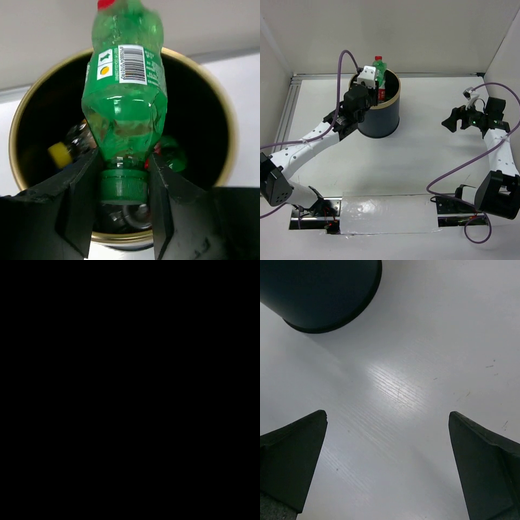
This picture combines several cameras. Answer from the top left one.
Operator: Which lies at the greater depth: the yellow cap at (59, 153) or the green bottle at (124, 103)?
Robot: yellow cap
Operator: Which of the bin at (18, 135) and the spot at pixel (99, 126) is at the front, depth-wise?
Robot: spot at pixel (99, 126)
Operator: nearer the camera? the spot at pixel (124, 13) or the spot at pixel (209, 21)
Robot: spot at pixel (124, 13)
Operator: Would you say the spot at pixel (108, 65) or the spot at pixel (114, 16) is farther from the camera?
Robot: spot at pixel (114, 16)
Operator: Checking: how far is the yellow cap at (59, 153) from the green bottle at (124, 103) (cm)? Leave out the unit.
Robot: 18.3
